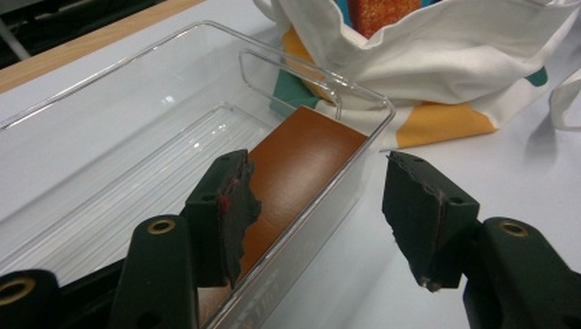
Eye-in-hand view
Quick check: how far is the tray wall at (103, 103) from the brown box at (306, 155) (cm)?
approx. 14.1 cm
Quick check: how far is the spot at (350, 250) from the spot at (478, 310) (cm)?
approx. 12.7 cm
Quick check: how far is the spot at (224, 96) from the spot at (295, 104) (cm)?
approx. 8.5 cm
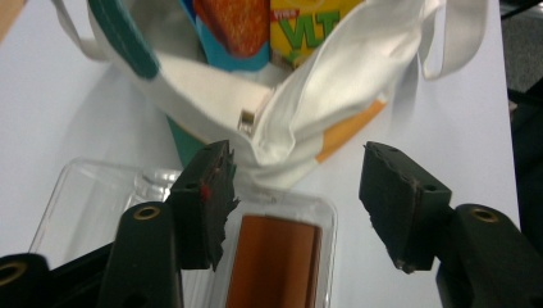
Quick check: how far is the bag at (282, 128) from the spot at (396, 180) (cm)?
approx. 7.9 cm
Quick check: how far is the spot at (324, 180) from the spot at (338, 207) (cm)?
approx. 2.5 cm
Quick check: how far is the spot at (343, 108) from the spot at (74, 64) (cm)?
approx. 26.4 cm
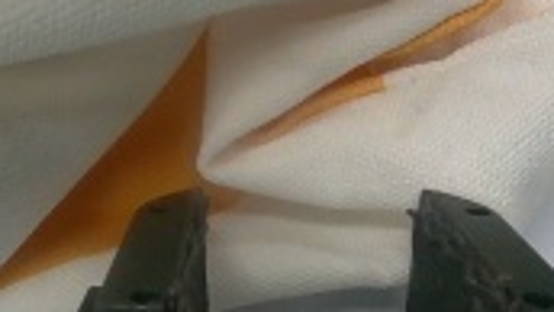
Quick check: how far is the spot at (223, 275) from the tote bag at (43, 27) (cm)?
approx. 5.4 cm
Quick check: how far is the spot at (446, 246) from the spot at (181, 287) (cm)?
approx. 3.2 cm
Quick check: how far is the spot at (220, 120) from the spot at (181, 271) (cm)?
approx. 3.5 cm
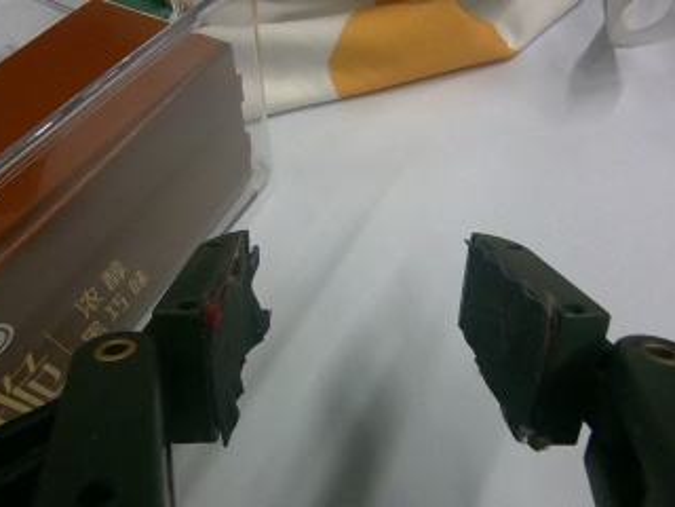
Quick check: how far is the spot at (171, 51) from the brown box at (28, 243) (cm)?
approx. 5.9 cm
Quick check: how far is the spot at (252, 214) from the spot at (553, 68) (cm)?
approx. 15.9 cm
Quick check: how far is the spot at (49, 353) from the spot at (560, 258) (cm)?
approx. 15.9 cm
